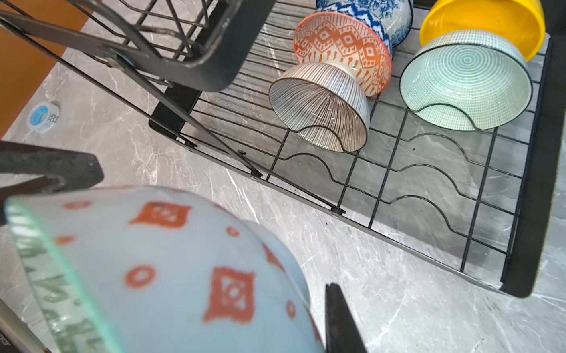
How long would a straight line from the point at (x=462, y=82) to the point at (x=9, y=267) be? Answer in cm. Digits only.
64.9
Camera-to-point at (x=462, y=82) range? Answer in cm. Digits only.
27.0
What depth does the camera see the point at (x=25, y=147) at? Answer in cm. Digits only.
10.5
